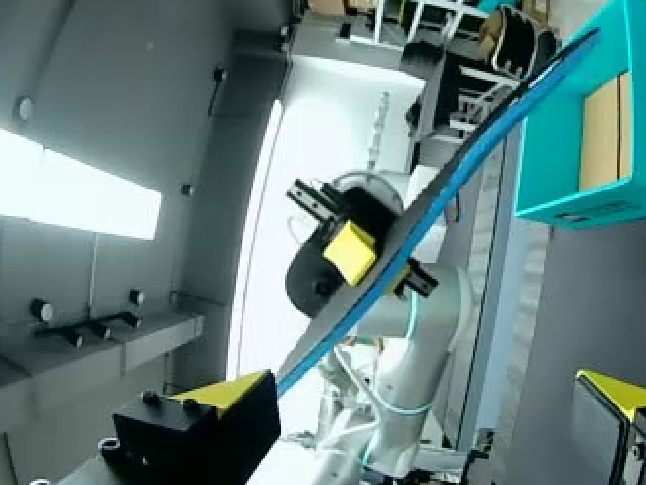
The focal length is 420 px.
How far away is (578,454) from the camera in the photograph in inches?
21.52

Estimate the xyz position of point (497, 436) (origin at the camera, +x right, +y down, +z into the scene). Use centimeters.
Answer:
(42.3, 51.3, 91.5)

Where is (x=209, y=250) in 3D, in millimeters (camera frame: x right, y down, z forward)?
(-1450, 104, 5093)

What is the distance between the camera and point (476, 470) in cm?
176.6

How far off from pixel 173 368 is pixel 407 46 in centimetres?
493.8

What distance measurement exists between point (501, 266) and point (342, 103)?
4252mm

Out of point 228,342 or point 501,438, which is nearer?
point 501,438

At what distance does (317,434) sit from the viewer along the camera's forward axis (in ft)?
6.241

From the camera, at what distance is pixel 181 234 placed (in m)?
4.999

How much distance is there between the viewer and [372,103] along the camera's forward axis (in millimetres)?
4991

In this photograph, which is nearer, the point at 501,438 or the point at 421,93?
the point at 501,438

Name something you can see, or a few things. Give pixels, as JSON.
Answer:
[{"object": "insole", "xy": [456, 187]}]

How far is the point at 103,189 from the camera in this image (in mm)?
1853

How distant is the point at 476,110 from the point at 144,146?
3479mm

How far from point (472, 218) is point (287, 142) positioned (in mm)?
3899

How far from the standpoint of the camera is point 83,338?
2.796 meters

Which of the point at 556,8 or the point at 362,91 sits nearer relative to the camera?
the point at 556,8

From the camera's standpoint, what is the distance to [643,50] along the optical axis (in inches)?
14.28
